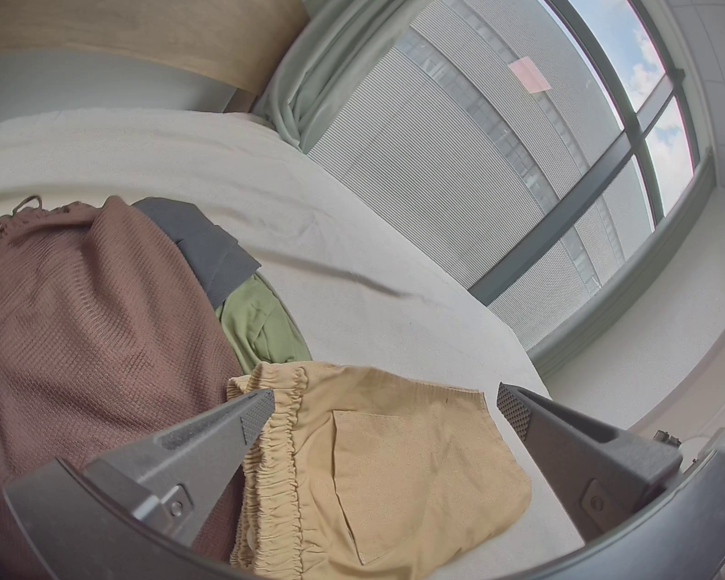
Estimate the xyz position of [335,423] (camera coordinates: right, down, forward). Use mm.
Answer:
(-23, 110, 184)

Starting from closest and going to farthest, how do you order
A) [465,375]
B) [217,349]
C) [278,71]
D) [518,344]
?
[217,349], [465,375], [278,71], [518,344]

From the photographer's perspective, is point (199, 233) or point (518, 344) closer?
point (199, 233)

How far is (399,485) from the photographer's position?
19.6 centimetres

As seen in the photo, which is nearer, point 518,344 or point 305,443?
point 305,443

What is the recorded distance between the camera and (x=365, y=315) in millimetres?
409

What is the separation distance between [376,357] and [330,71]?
101.5 centimetres

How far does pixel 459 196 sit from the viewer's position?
112.8 centimetres

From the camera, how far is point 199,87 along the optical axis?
0.47 meters

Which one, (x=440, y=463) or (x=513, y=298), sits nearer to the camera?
(x=440, y=463)

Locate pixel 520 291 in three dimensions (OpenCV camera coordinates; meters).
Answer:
(1.013, 0.021, 1.344)

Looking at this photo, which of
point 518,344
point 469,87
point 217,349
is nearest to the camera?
point 217,349

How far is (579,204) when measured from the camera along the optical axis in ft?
3.28

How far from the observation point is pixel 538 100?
80.3 cm

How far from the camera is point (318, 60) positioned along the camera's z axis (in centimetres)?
65.6

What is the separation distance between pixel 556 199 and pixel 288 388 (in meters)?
1.66

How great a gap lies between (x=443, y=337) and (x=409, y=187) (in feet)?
2.73

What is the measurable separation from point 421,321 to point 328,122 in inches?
36.02

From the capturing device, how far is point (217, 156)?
40.4cm

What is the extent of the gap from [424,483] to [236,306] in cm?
27.0

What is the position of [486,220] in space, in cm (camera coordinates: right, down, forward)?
(69.8, -38.6, 120.2)

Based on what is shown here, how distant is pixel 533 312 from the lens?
142.7 cm
